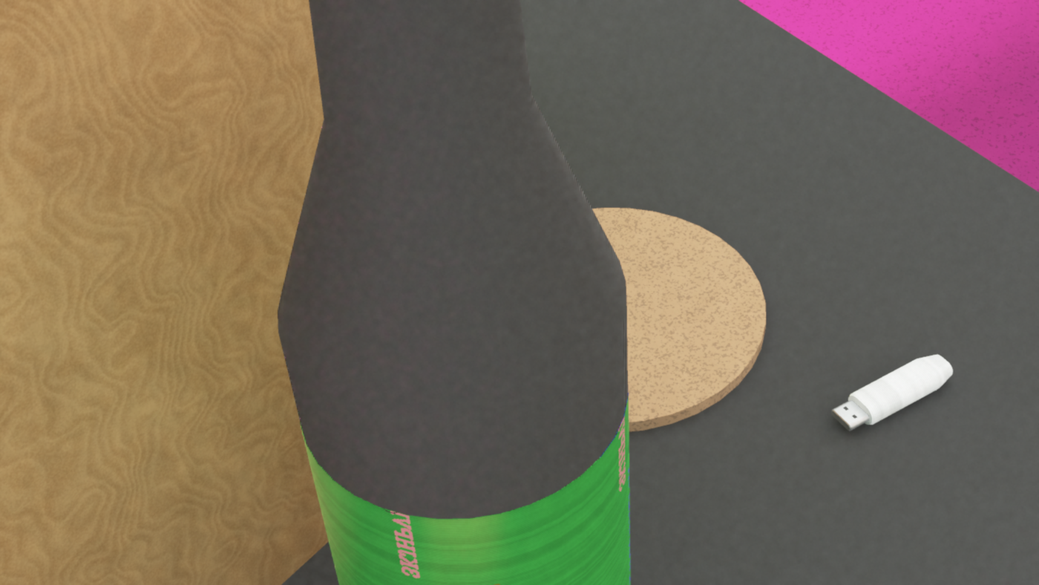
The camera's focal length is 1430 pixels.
point-to-point distance pixel (69, 347)–the plug at (893, 392): 22.7 cm
the plug at (893, 392) depth beyond pixel (441, 7): 20.8 cm
line length pixel (263, 338) to pixel (756, 205): 20.5 cm
lens-to-pixel (113, 247) distance: 27.8 cm
pixel (756, 205) z-depth: 47.3 cm
sensor-to-pixel (69, 347) distance: 28.0 cm
